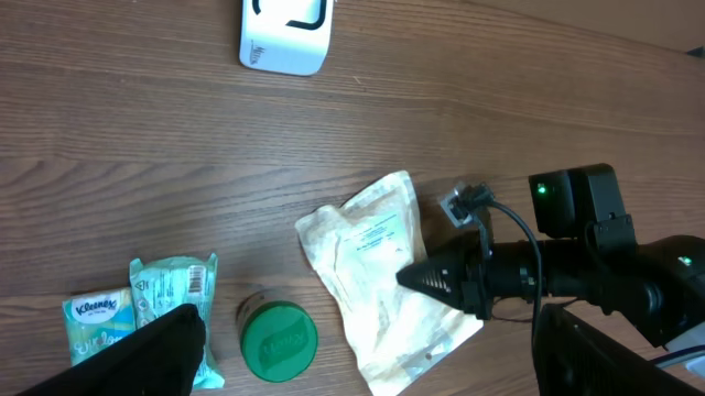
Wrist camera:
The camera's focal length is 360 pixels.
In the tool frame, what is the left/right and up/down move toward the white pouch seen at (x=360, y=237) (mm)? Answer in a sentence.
The sideways and vertical offset from the gripper's axis to the white pouch seen at (x=360, y=237) is 7 mm to the right and 140 mm down.
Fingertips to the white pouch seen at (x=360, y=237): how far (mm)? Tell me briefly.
Distance from the fingertips to the white pouch: 301 mm.
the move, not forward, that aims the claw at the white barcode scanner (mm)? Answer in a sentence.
To line the gripper up with the white barcode scanner, it should move 69 mm to the left and 58 mm up.
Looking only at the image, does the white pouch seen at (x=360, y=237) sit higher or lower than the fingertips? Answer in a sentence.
In the image, the white pouch seen at (x=360, y=237) appears higher than the fingertips.
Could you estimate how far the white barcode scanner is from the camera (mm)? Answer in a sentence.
The distance from the camera to the white barcode scanner is 355 mm.
